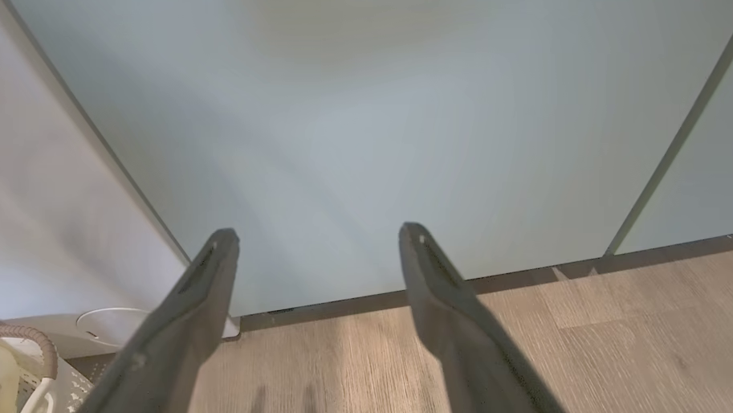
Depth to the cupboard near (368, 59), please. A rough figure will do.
23 cm
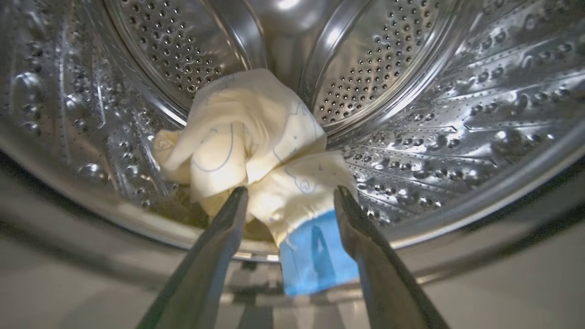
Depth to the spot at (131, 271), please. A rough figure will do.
12 cm
